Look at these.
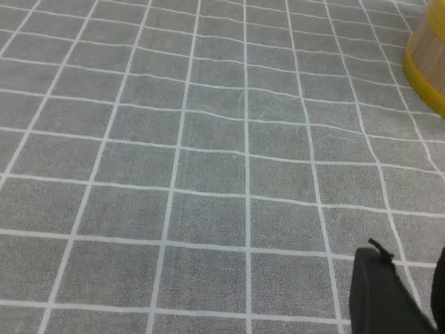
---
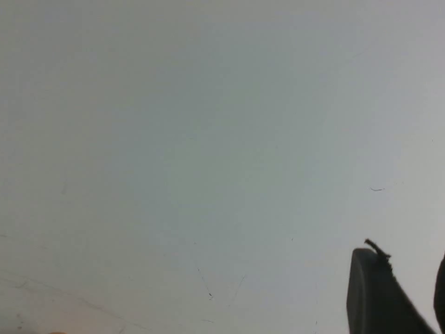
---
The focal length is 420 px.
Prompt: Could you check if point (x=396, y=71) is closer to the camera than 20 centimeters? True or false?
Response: false

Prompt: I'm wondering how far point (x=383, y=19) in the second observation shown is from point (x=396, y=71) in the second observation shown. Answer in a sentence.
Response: The segment joining point (x=396, y=71) in the second observation shown and point (x=383, y=19) in the second observation shown has a length of 6.0 centimeters.

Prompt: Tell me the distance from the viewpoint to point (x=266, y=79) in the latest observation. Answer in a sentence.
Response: The z-distance from the camera to point (x=266, y=79) in the latest observation is 48.0 centimeters.

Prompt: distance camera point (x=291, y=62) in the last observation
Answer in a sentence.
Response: Along the camera's viewing axis, point (x=291, y=62) in the last observation is 47.5 centimeters out.

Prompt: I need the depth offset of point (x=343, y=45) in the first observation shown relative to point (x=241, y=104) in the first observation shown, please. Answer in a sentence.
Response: The additional distance from the camera to point (x=343, y=45) in the first observation shown, beyond point (x=241, y=104) in the first observation shown, is 9.4 centimeters.

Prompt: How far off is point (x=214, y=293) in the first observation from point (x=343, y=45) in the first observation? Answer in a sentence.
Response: The distance separating point (x=343, y=45) in the first observation and point (x=214, y=293) in the first observation is roughly 30.6 centimeters.

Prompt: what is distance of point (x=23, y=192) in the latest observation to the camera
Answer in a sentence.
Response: The distance between the lens and point (x=23, y=192) in the latest observation is 51.7 centimeters.

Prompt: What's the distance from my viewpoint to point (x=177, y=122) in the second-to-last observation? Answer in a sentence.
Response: From where the picture was taken, point (x=177, y=122) in the second-to-last observation is about 29.8 centimeters away.

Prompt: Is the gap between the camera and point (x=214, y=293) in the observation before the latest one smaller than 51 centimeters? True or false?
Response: true

